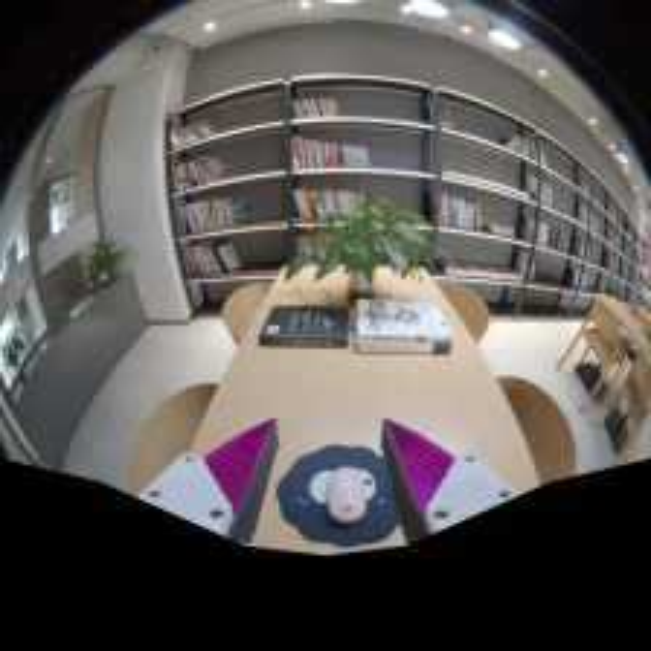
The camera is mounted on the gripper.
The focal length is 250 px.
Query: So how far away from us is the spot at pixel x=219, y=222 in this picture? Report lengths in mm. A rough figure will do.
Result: 1948 millimetres.
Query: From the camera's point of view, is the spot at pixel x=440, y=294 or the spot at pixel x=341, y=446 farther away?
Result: The spot at pixel x=440, y=294.
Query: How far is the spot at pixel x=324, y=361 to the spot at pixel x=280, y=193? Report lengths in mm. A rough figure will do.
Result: 1817 millimetres.
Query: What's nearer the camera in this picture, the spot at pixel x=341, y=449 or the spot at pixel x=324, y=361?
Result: The spot at pixel x=341, y=449.
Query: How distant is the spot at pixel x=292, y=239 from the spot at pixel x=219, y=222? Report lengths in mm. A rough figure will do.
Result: 705 millimetres.
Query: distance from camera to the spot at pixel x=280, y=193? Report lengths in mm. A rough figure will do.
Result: 1940 millimetres.
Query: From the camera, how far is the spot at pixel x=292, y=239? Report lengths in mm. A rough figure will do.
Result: 1886 millimetres.
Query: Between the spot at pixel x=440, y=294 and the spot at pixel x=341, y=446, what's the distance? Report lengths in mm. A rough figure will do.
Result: 763 millimetres.
